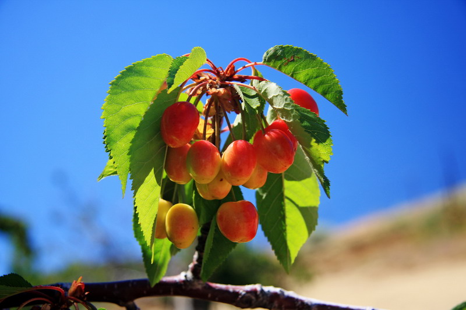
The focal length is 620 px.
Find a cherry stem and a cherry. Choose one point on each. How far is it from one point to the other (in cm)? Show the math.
Cherry stem: at (217, 127), depth ≈ 31.0 cm
Cherry: at (274, 150), depth ≈ 28.0 cm
Difference across the image ≈ 2.9 cm
Depth difference = 31.0 - 28.0 = 3.0 cm
Straight-line distance = √(difference across the image² + depth difference²) = √(2.9² + 3.0²) = 4.2 cm
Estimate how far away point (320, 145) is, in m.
0.282
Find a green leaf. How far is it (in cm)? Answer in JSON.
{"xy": [149, 162], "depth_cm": 28.4}
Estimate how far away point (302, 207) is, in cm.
35.5
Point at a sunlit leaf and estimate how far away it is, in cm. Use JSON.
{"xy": [130, 106], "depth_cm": 28.7}
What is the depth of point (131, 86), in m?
0.286
